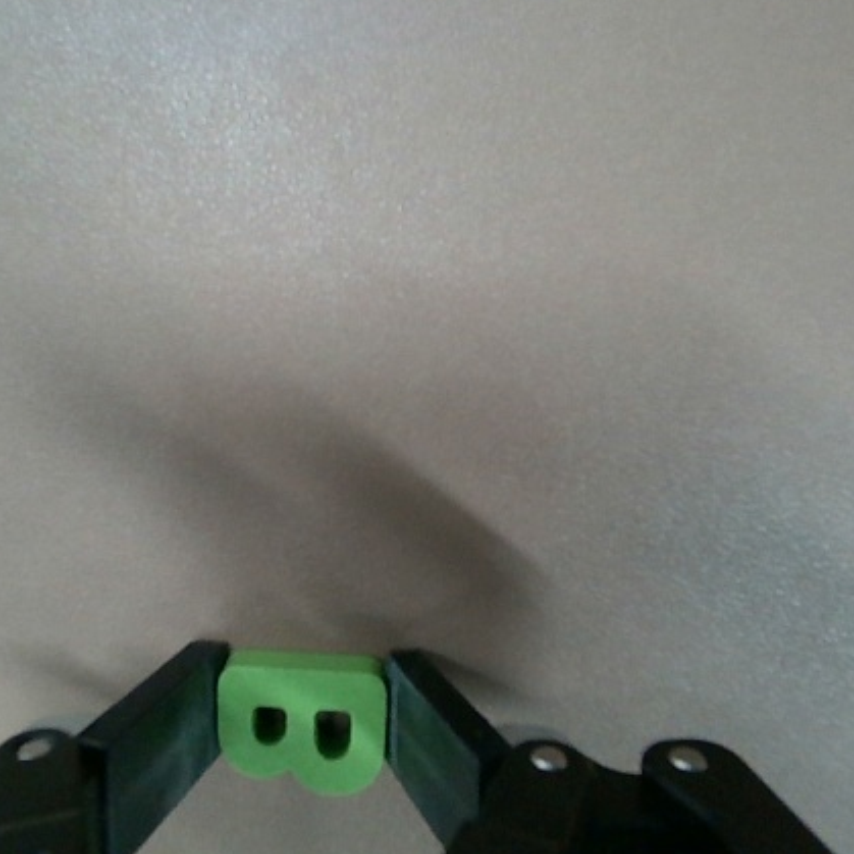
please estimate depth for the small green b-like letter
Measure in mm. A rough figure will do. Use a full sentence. The small green b-like letter appears at a camera distance of 139mm.
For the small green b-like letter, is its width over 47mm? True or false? false
